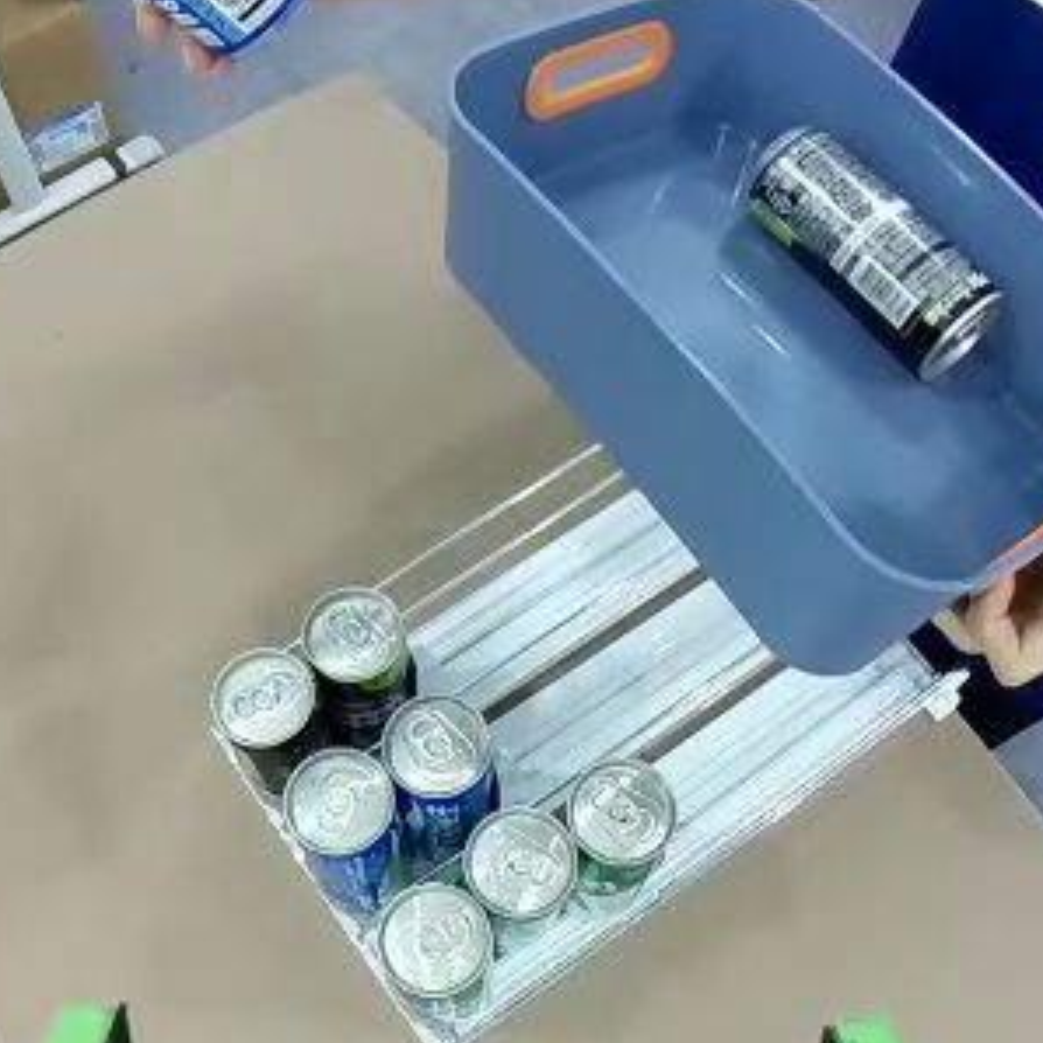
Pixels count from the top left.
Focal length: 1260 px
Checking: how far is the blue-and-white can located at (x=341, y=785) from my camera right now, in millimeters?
Its depth is about 581 millimeters.
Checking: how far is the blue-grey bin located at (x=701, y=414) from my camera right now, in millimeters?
Its depth is about 421 millimeters.
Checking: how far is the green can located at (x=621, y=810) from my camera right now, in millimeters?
Its depth is about 576 millimeters.
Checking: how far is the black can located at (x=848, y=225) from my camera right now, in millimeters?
Its depth is about 483 millimeters.
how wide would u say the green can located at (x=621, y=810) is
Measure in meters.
It measures about 0.051 meters.
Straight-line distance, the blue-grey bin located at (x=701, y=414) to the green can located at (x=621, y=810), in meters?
roughly 0.215 meters
